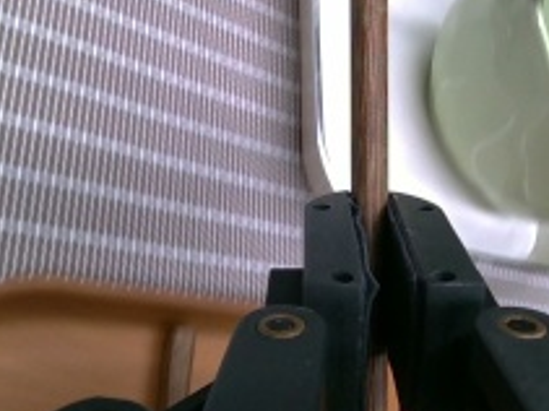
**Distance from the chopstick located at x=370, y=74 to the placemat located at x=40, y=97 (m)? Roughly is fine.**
0.08 m

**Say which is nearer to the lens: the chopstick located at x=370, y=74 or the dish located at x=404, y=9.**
the chopstick

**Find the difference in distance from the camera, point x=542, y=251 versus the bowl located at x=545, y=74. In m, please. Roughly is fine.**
0.09 m

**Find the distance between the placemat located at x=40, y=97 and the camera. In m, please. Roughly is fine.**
0.14 m

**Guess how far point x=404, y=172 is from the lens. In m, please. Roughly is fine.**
0.21 m

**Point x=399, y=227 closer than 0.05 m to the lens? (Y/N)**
N

